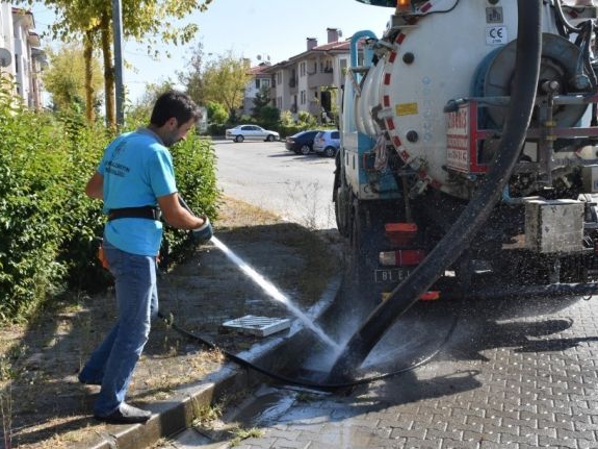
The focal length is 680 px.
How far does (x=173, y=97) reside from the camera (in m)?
4.07

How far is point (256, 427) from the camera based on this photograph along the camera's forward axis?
13.9ft

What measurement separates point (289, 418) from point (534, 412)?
5.13 feet

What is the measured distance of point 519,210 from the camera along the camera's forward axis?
19.3 ft

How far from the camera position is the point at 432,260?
4.80 metres

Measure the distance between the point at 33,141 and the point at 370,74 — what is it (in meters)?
3.28

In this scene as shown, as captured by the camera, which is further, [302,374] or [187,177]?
[187,177]

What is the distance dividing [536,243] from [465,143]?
0.95m

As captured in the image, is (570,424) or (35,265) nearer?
(570,424)

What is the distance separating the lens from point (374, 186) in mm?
6523

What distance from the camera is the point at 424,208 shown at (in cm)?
633

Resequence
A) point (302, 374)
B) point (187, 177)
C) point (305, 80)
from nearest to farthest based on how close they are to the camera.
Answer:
point (302, 374) < point (187, 177) < point (305, 80)

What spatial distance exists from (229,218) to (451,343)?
733cm

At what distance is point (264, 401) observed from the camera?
4736mm

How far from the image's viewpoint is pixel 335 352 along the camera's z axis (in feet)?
18.6

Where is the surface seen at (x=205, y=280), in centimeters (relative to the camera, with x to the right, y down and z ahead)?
(-104, 62, 755)

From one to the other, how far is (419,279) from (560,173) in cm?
185

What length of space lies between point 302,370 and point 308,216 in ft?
24.7

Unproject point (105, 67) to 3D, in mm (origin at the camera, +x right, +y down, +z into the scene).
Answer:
(-3563, -2895, 12588)

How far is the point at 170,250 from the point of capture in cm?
782

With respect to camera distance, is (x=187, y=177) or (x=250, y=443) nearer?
(x=250, y=443)

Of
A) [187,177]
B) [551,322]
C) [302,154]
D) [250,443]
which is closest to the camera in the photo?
[250,443]

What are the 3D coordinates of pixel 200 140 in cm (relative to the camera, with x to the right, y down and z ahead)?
(-151, -129, 1040)
